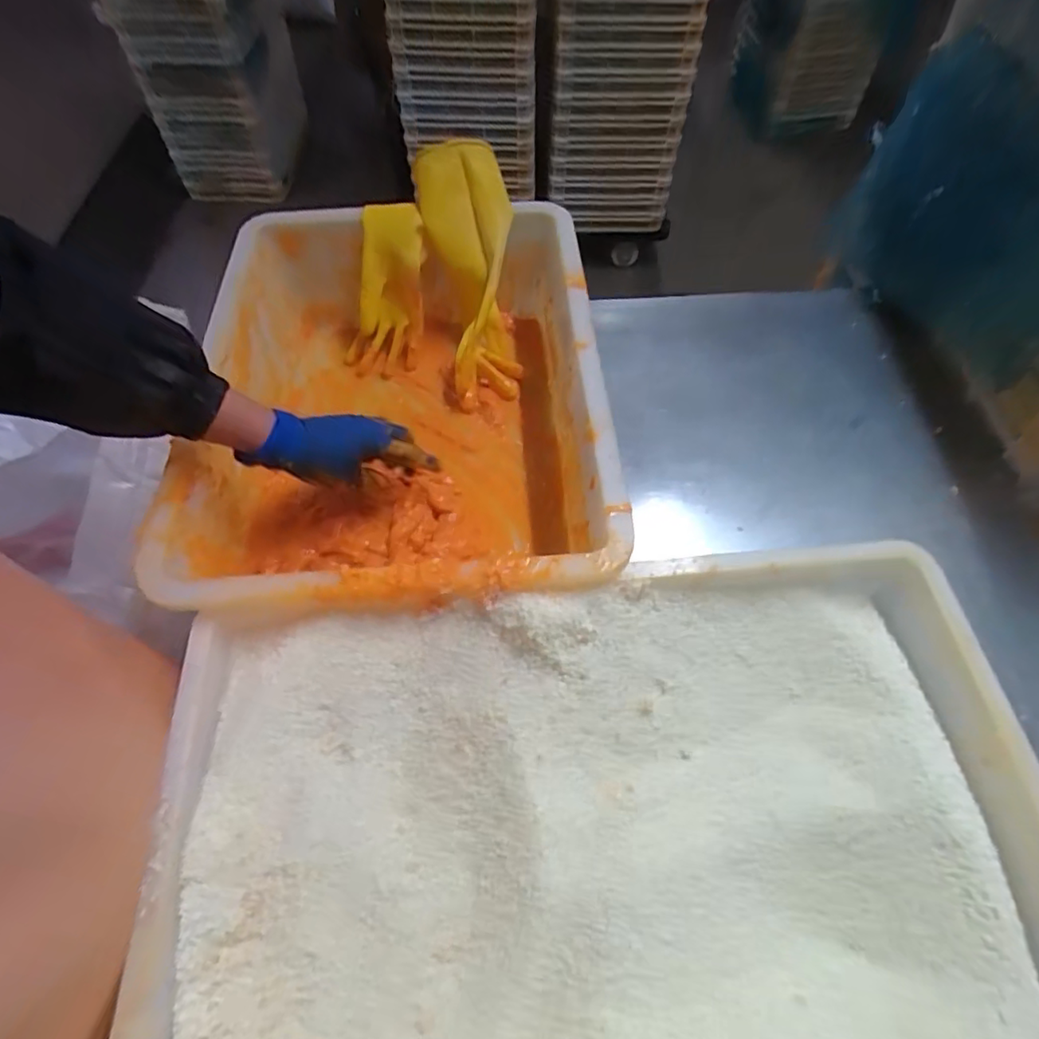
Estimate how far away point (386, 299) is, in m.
0.708
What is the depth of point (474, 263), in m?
0.661
